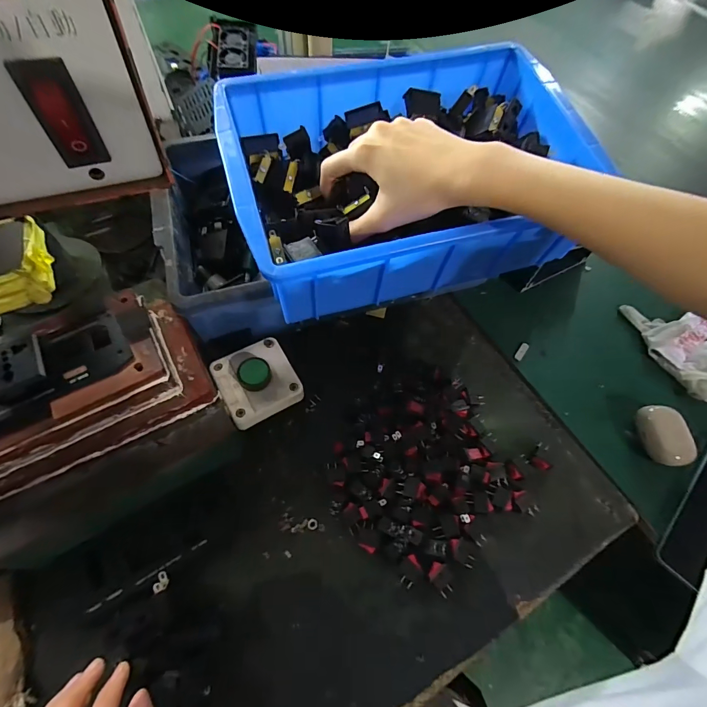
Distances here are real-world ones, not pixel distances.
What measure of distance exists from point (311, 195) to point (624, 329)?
40.0 cm

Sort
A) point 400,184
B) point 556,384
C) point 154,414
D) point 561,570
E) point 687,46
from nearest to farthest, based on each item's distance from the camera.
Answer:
point 400,184 < point 154,414 < point 561,570 < point 556,384 < point 687,46

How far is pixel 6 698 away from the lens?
0.265 metres

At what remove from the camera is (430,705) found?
376 millimetres

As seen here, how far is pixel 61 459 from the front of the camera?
275mm

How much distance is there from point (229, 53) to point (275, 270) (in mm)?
443

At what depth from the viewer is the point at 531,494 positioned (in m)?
0.345

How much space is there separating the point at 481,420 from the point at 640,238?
0.695 ft

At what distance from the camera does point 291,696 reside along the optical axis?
0.276 m

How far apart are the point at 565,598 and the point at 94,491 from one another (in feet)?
3.616

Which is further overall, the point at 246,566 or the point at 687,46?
the point at 687,46

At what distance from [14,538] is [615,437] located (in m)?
0.531

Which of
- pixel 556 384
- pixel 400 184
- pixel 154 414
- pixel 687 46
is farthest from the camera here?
pixel 687 46

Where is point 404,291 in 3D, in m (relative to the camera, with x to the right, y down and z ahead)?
(0.045, -0.055, 0.325)

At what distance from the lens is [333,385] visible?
390 mm

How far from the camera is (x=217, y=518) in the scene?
327mm

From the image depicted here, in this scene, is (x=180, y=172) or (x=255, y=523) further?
(x=180, y=172)

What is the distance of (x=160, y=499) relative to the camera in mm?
310

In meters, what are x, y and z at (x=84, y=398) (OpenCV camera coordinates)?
(-0.190, 0.032, 0.259)

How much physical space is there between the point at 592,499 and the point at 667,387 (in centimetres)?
17.2

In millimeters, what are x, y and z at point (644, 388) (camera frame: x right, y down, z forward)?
(327, 39, 412)

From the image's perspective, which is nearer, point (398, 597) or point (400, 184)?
point (400, 184)

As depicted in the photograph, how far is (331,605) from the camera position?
0.307 metres
